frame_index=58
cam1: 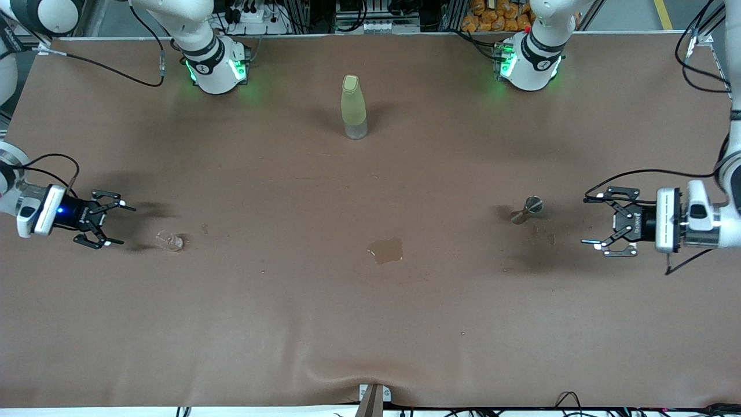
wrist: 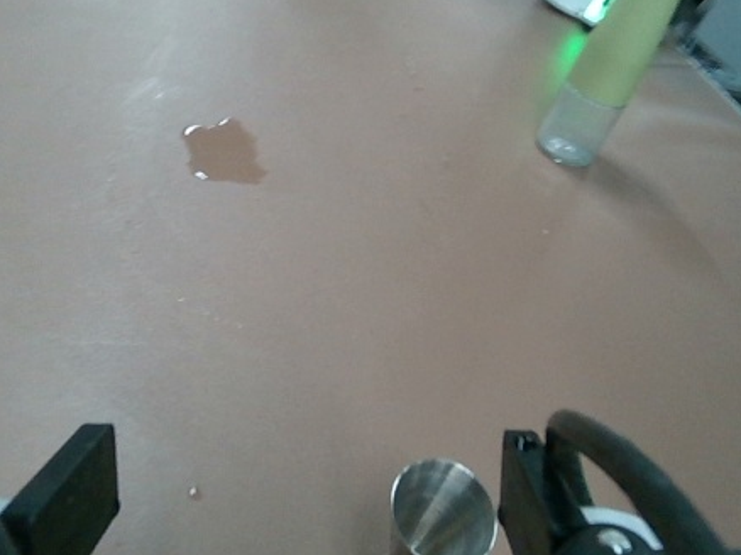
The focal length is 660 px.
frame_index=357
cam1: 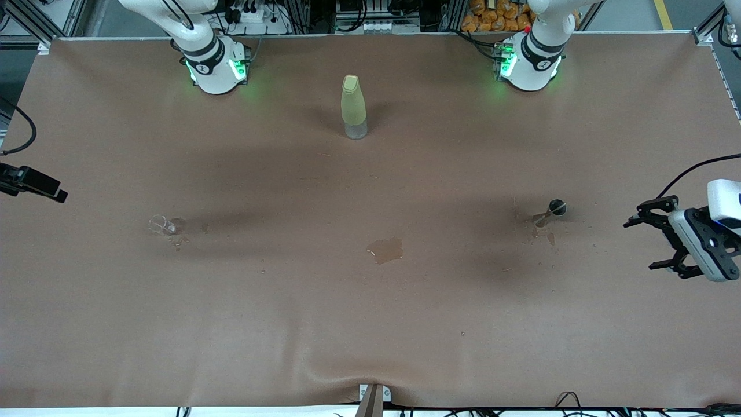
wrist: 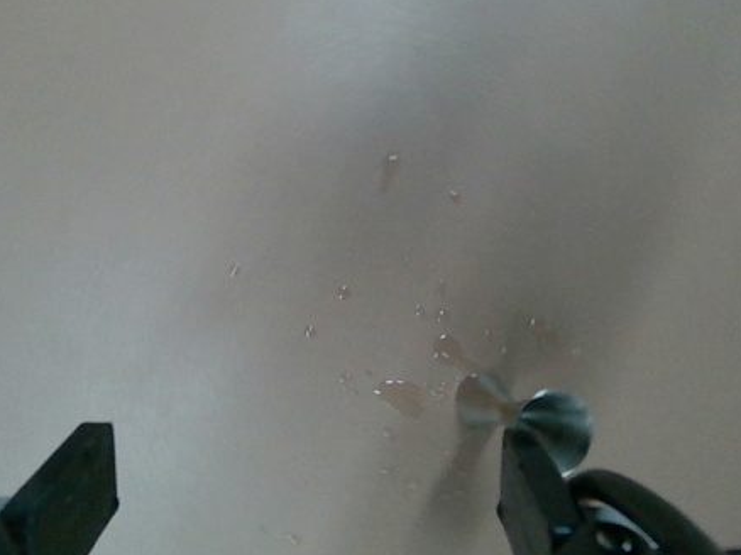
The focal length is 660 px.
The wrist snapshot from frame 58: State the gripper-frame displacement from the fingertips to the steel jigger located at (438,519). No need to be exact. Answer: right by 2 in, then down by 4 in, then forward by 5 in
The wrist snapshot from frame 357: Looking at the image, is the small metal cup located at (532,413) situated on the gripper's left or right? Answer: right
